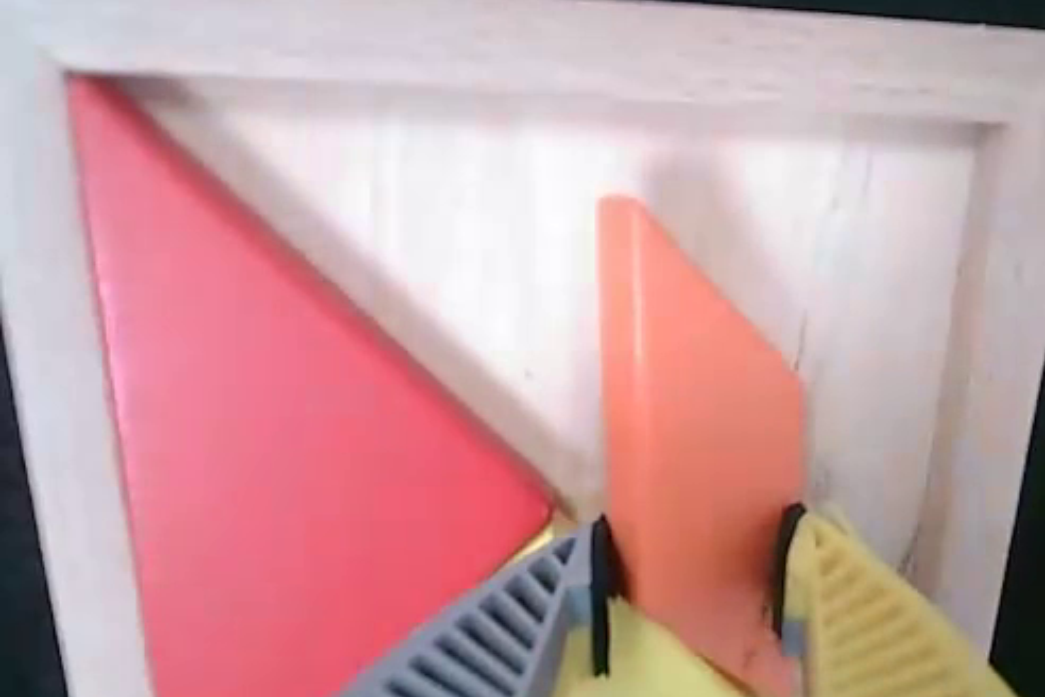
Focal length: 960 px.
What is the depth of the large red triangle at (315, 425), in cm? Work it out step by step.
True span ≈ 4.0 cm
Edges: (120, 454), (457, 405)
Span in the image = √((457 − 120)² + (454 − 405)²) = 341 px
Depth = focal length × true span / span in the image = 960 × 4.0 / 341 = 11.3 cm
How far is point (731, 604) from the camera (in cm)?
13.2
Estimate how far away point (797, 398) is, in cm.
12.5
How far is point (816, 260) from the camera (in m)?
0.123
